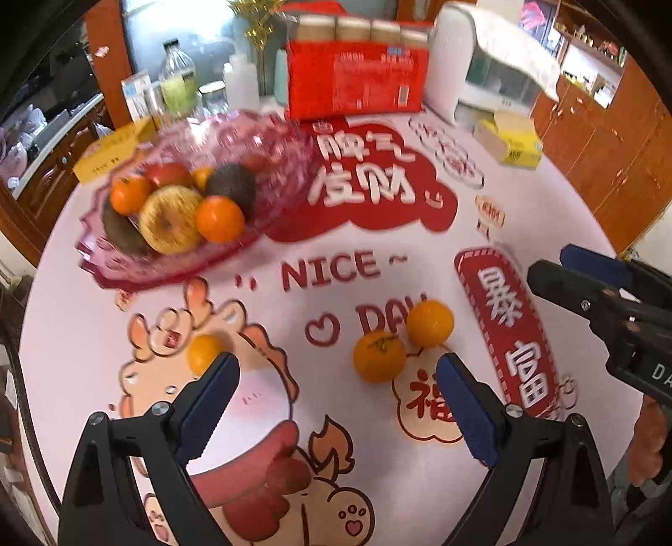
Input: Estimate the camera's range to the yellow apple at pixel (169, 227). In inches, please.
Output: The yellow apple at pixel (169, 227) lies at roughly 7.7 in from the camera.
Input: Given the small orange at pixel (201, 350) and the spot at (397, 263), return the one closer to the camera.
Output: Between the small orange at pixel (201, 350) and the spot at (397, 263), the lens is nearest to the small orange at pixel (201, 350).
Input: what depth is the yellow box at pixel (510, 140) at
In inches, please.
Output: The camera depth at the yellow box at pixel (510, 140) is 13.6 in.
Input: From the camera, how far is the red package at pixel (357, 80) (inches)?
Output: From where the picture was taken, the red package at pixel (357, 80) is about 13.0 in away.
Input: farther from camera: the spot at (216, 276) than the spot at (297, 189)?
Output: Yes.
